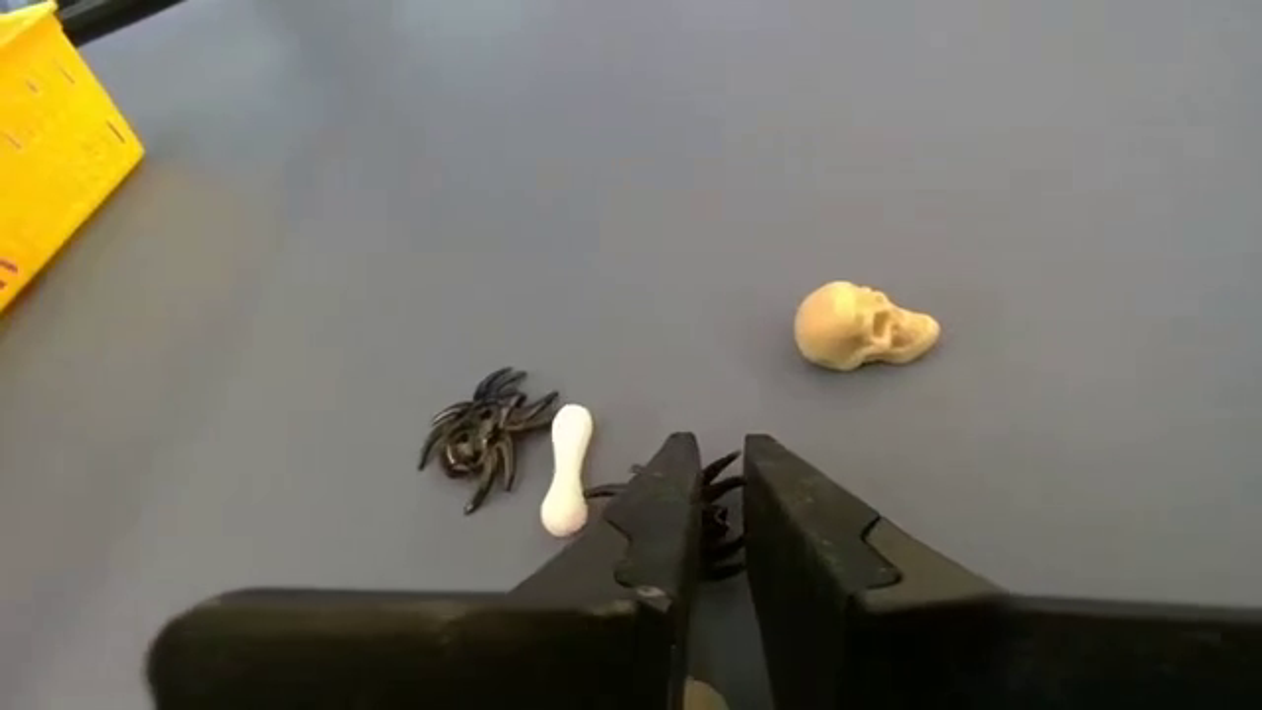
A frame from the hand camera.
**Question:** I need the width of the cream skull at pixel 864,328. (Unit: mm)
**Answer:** 14

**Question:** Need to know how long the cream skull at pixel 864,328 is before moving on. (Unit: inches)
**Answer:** 1.0

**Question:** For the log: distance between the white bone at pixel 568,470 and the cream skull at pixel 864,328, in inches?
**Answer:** 2.4

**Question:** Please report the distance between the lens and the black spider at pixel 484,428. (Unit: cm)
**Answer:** 13.4

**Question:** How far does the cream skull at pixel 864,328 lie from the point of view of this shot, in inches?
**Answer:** 4.4

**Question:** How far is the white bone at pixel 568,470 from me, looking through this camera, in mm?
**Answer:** 122

